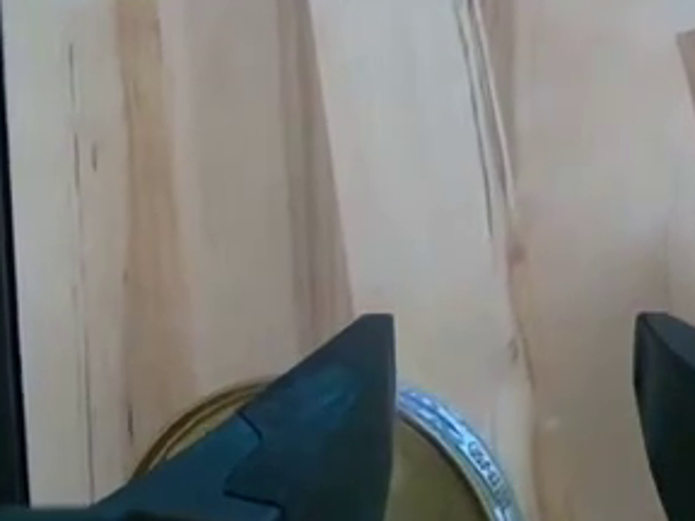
> depth from camera for the spot at pixel (358,437)
Roughly is fine. Spell it out.
Eighty-two millimetres.
> What distance separates the spot at pixel (522,37) from the spot at pixel (529,452)? Roughly is fine. Spell it out.
Ninety-eight millimetres.
> i need the depth for the spot at pixel (452,184)
Roughly is fine. Spell it out.
One hundred eighty-eight millimetres.
